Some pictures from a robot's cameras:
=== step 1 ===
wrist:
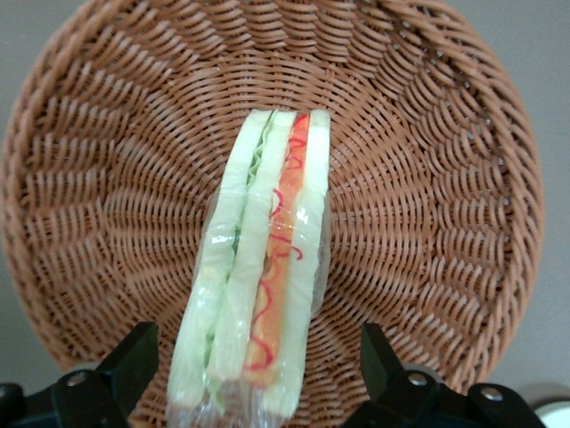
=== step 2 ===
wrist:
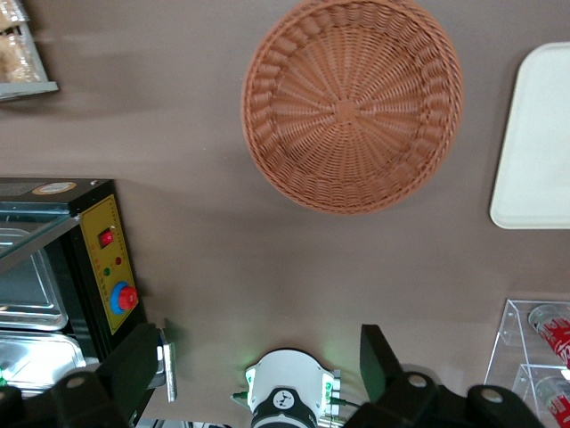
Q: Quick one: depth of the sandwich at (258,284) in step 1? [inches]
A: Close to 5.3 inches.
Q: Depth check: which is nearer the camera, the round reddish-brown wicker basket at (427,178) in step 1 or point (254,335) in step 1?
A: It's point (254,335) in step 1.
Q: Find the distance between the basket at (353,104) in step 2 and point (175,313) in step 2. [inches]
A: approx 20.9 inches
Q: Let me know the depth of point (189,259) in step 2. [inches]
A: 25.7 inches, roughly.
